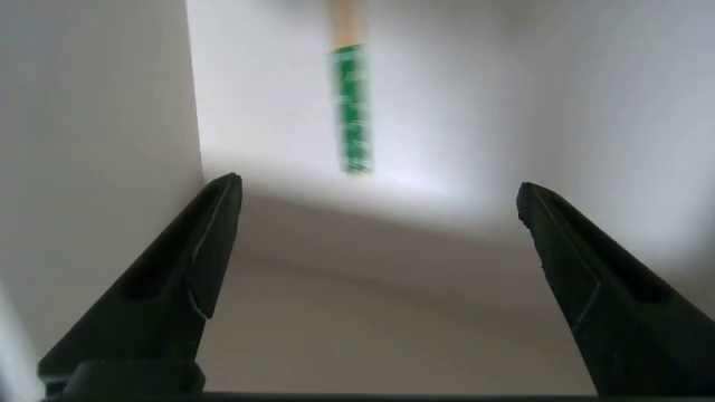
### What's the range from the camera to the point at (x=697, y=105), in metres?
It's roughly 0.200 metres from the lens.

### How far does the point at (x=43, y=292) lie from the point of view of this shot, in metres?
0.167 metres.

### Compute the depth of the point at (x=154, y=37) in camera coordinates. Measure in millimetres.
The point at (x=154, y=37) sits about 203 millimetres away.

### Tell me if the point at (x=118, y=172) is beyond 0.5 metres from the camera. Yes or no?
No.

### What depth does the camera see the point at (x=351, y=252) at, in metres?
Around 0.284 metres.

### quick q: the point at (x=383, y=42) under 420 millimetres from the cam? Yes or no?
Yes.

